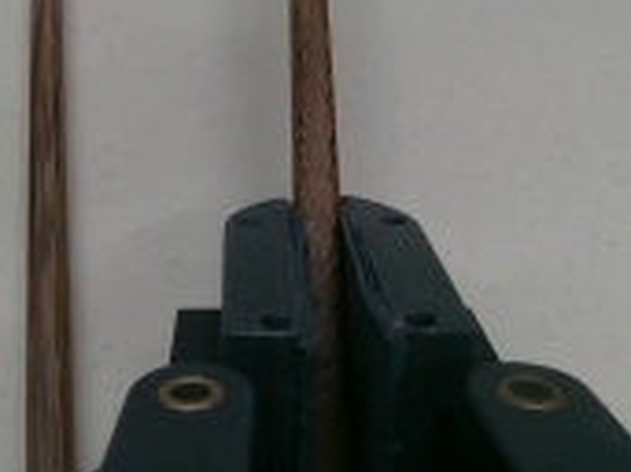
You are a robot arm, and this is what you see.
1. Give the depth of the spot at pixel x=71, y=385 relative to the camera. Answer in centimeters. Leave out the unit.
10.8
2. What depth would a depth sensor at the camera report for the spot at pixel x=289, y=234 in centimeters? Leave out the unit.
9.5
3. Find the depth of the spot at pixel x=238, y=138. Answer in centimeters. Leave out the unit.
12.9
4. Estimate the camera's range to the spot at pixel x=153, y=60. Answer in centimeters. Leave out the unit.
13.5
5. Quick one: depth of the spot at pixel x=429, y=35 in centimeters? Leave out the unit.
14.2
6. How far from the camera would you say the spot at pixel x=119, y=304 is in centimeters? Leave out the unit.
11.4
